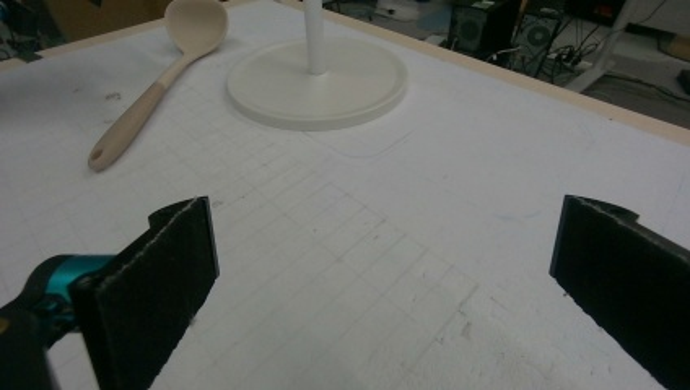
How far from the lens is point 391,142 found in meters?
0.332

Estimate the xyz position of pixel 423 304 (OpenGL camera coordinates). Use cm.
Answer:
(4.8, -6.7, -21.4)

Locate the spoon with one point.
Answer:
(150, 99)

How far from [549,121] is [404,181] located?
0.180 m

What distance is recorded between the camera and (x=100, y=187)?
29.2 centimetres

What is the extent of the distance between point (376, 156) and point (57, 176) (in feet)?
0.908

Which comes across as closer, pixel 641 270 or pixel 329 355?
pixel 641 270

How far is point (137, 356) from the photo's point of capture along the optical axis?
0.060 metres

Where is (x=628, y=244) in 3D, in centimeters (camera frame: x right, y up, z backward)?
(5.7, -1.0, -7.0)

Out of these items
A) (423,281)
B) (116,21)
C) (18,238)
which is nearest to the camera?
(423,281)

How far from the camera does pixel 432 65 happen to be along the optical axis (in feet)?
1.466

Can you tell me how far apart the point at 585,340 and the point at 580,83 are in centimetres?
181.9

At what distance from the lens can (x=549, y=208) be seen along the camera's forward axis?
270 millimetres

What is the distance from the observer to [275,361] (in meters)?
0.191

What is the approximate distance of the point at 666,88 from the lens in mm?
1711

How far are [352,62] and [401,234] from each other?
259 mm

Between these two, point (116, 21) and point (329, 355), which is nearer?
point (329, 355)

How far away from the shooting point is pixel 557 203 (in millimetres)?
273
